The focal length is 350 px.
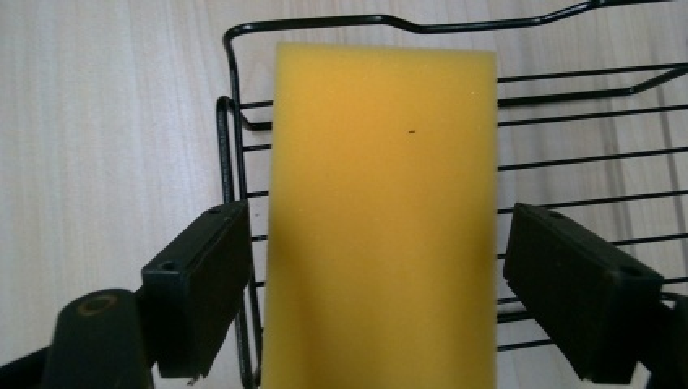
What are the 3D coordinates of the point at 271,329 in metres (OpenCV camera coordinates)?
(-0.021, 0.040, 0.103)

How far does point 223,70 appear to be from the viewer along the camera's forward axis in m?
0.175

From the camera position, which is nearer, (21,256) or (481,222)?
(481,222)

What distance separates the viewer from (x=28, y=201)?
169 mm

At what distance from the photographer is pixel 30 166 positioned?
6.68 inches

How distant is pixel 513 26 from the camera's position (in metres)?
0.155

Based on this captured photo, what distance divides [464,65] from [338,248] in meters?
0.068

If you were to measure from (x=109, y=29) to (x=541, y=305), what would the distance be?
0.708 ft

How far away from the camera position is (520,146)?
178 millimetres

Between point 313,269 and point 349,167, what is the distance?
3.2cm

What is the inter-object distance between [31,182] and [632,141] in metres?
0.300

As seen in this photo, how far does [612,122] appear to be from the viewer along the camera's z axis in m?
0.181

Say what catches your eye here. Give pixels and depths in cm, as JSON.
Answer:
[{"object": "sponge", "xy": [382, 162], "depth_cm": 10.6}]

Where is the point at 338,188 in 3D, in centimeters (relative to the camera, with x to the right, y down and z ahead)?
(-0.2, -0.2, 10.5)

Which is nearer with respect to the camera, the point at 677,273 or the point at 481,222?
the point at 481,222

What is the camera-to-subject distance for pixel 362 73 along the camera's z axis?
107mm

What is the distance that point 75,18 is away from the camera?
0.572ft
